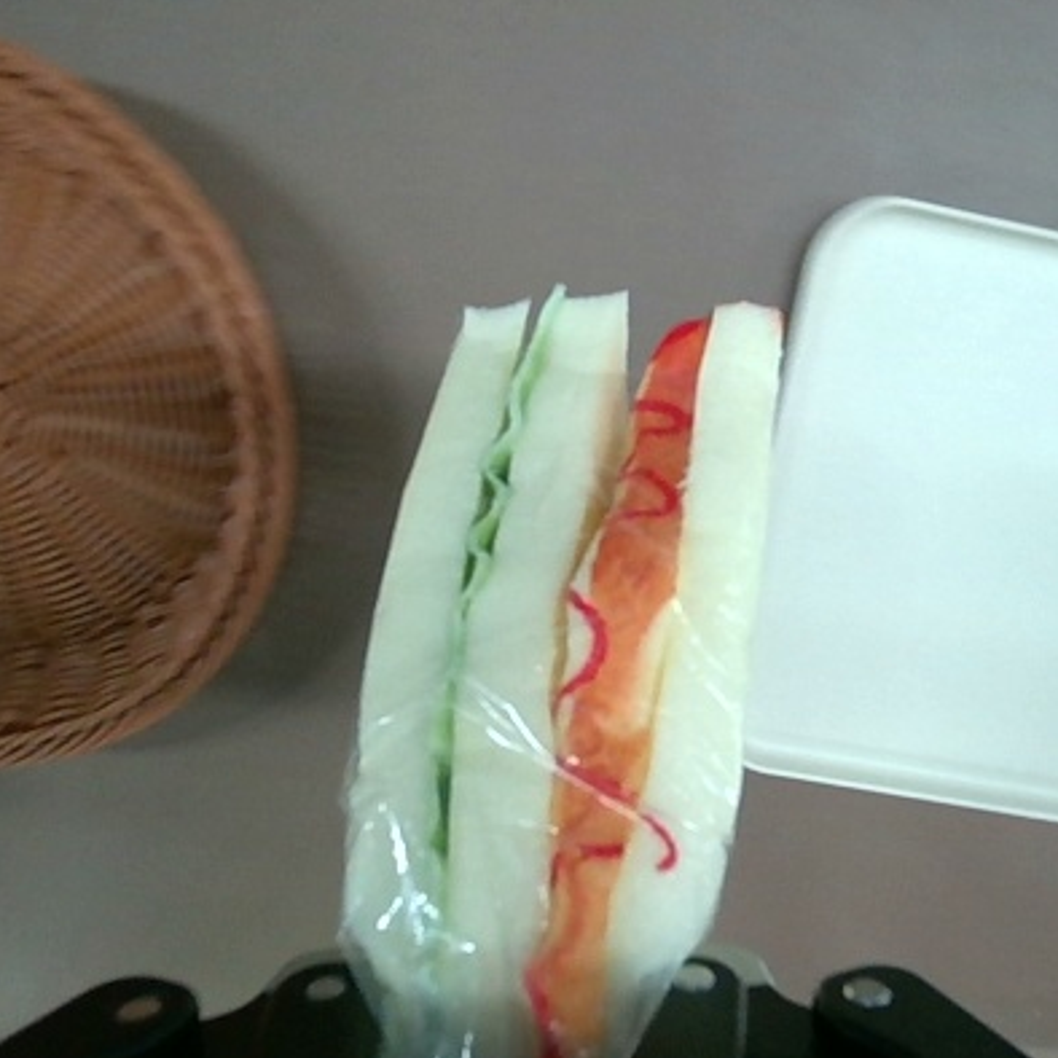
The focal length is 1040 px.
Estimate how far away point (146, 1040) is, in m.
0.105
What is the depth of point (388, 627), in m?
0.130
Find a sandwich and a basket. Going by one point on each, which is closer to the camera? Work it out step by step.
Sandwich: pixel (567, 702), depth ≈ 12.1 cm
Basket: pixel (17, 393), depth ≈ 43.2 cm
Depths: 12.1 < 43.2
Closer to the camera: sandwich
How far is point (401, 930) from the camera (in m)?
0.111
